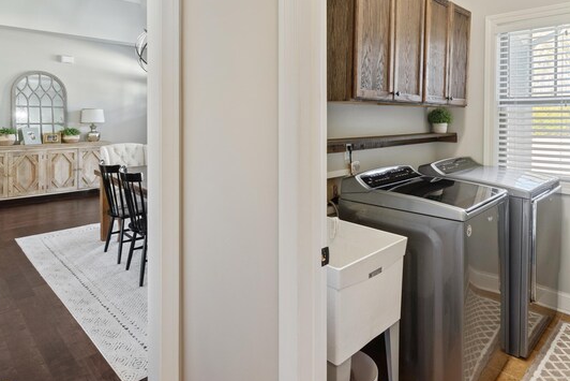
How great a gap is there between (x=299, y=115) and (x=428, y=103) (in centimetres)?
186

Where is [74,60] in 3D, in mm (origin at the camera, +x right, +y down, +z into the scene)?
(-3604, -2224, 6723)

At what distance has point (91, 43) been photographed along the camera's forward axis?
22.6 feet

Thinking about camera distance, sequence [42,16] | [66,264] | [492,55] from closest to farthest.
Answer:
[492,55] → [66,264] → [42,16]

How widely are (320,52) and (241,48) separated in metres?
0.31

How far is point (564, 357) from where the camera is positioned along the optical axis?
231 cm

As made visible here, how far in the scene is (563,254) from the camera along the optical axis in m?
2.82

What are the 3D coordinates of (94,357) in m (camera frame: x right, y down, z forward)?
(-1.06, 0.93, 2.26)

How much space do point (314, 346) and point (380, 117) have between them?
195 centimetres

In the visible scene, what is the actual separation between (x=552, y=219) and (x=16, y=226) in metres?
5.52

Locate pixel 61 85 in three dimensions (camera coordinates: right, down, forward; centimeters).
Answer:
(-376, -177, 663)

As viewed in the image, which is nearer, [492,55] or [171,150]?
[171,150]

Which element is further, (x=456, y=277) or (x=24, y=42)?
(x=24, y=42)

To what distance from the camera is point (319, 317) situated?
1.23 metres

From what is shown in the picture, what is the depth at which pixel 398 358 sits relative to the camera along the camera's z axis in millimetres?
1799

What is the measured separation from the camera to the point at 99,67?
277 inches

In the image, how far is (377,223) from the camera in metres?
2.00

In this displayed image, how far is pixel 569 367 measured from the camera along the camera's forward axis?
2218 millimetres

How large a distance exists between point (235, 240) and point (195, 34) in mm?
814

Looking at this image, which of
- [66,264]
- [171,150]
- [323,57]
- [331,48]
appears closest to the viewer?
[323,57]

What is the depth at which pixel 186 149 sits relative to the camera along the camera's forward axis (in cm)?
163

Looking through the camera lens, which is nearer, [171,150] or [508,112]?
[171,150]

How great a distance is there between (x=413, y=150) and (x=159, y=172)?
2157mm
